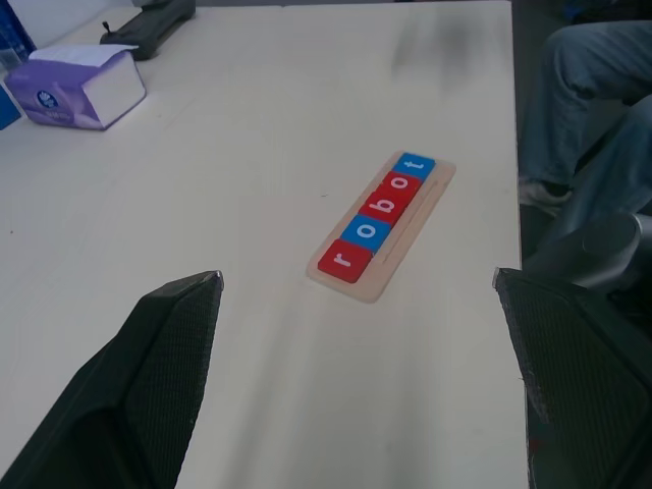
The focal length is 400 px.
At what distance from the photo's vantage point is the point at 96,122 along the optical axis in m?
0.46

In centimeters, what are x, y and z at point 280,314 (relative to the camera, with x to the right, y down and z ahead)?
(-3.1, 4.6, 27.4)

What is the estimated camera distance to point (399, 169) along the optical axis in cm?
36.2

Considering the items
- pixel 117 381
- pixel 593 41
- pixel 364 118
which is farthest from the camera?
pixel 593 41

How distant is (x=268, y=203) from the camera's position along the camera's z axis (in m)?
0.35

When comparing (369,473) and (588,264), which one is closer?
(369,473)

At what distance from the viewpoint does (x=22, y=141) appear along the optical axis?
18.52 inches

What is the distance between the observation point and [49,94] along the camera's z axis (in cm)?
45.1

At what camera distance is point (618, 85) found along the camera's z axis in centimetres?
90.4

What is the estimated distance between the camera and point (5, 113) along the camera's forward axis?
0.49m

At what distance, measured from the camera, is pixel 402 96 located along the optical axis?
449mm

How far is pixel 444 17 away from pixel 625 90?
0.59 m

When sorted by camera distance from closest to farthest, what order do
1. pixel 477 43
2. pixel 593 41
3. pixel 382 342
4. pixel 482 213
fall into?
pixel 382 342 < pixel 482 213 < pixel 477 43 < pixel 593 41

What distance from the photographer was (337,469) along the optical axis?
208 millimetres

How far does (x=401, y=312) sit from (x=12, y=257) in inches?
12.90

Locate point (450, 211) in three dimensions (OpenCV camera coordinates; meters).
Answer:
(0.100, -0.028, 0.323)

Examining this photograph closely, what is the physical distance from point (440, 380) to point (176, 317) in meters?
0.20

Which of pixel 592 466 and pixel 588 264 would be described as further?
pixel 588 264

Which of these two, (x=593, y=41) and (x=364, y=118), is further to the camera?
(x=593, y=41)

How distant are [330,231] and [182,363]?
24.9 cm

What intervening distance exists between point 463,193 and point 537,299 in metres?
0.27

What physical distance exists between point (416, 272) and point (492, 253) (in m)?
0.06

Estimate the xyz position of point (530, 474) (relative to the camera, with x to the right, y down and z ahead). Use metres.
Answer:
(0.101, 0.114, 0.198)
